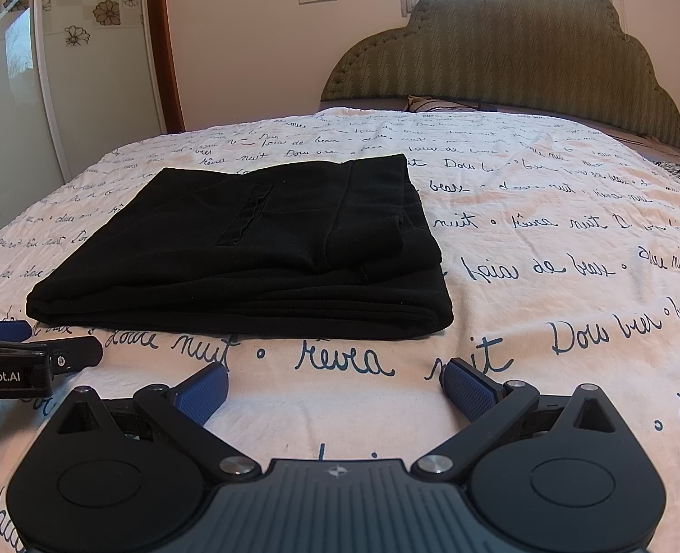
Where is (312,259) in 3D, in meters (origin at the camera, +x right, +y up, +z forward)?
(-0.015, 0.009, 0.179)

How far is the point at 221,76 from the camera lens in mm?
1407

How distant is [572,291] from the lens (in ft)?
0.557

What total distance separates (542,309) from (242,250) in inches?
6.56

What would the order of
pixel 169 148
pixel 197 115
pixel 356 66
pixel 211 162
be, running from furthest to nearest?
pixel 197 115 → pixel 356 66 → pixel 169 148 → pixel 211 162

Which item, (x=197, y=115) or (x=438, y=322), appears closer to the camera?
(x=438, y=322)

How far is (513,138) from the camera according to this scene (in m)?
0.437

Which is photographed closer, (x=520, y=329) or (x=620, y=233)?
(x=520, y=329)

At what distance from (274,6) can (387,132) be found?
133.2cm

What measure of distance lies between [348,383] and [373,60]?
59.46 inches

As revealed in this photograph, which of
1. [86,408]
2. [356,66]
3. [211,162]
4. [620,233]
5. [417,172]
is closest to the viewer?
[86,408]

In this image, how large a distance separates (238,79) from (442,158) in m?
1.489

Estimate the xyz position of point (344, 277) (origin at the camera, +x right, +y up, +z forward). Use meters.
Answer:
(0.002, 0.000, 0.176)

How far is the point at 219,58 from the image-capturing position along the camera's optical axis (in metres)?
1.355

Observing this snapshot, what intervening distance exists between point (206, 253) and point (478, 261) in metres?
0.163

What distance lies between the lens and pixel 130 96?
3.859 feet

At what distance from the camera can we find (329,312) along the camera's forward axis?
162mm

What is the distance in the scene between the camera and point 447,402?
0.128m

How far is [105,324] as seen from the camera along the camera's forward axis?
0.549 ft

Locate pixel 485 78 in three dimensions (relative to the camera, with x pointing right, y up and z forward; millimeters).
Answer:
(654, 909, 1249)

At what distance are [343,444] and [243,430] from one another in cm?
4.0

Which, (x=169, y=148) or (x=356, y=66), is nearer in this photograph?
(x=169, y=148)

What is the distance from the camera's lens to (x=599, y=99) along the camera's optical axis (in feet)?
3.908
